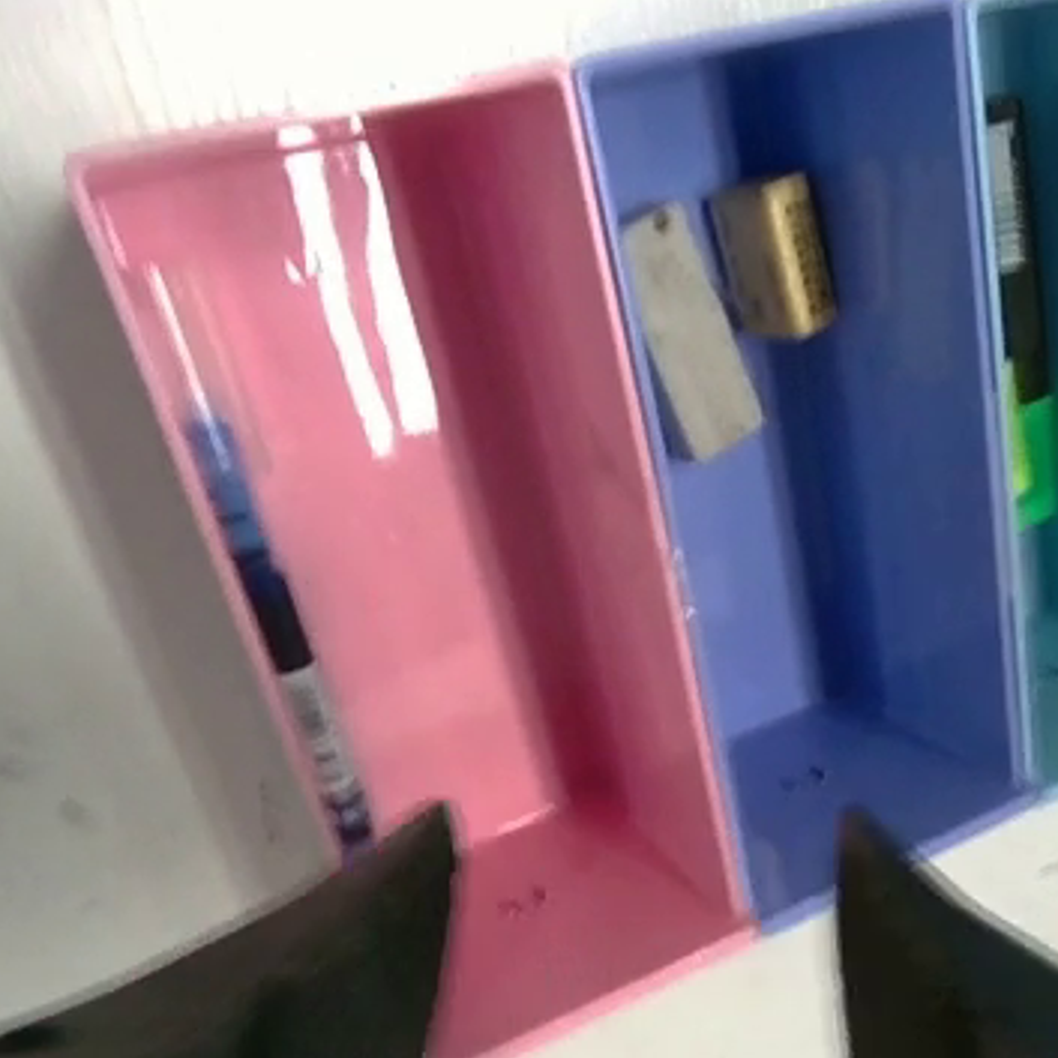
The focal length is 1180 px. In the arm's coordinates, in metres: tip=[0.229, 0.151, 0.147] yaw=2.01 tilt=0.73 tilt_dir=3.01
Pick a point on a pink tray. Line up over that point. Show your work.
Pink tray: pixel (400, 268)
Going straight down, the gripper lands at: (411, 616)
Error right in the picture: about 0.001 m
Error up in the picture: about 0.073 m
Picture right, in the arm's axes = (cos(yaw), sin(yaw)) = (cos(2.01), sin(2.01)) = (-0.425, 0.905)
Picture up, in the arm's axes = (-sin(yaw), cos(yaw)) = (-0.905, -0.425)
Move = error right * picture right + error up * picture up = 0.001 * (-0.425, 0.905) + 0.073 * (-0.905, -0.425) = (-0.066, -0.030) m
Goal = tip + move = (0.229, 0.151) + (-0.066, -0.030) = (0.163, 0.121) m
Length of the move = sqrt((-0.066)^2 + (-0.030)^2) = 0.072 m
Lined up already (within 0.02 m)? 0.072 >= 0.02, so no
